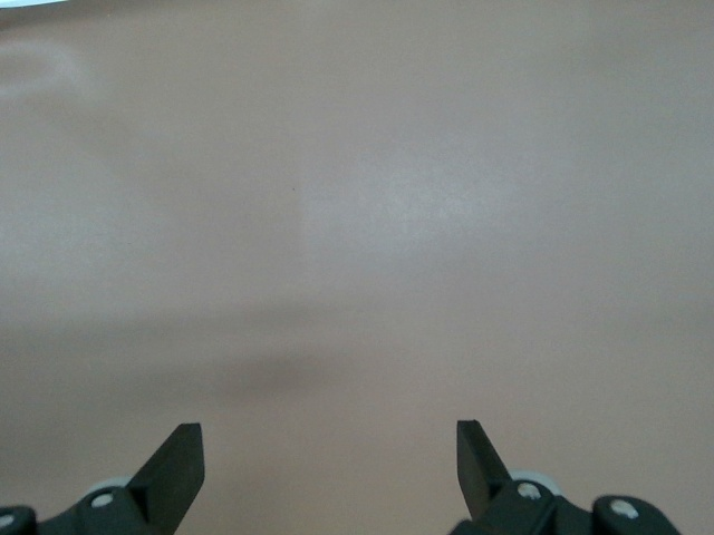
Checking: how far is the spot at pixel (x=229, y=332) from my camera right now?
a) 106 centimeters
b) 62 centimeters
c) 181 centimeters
b) 62 centimeters
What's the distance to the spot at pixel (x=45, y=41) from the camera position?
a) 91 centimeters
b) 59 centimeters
b) 59 centimeters
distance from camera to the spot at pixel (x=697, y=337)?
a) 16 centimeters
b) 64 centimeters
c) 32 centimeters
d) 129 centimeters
b) 64 centimeters
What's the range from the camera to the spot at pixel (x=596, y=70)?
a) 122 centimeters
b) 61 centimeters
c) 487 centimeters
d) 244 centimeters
b) 61 centimeters
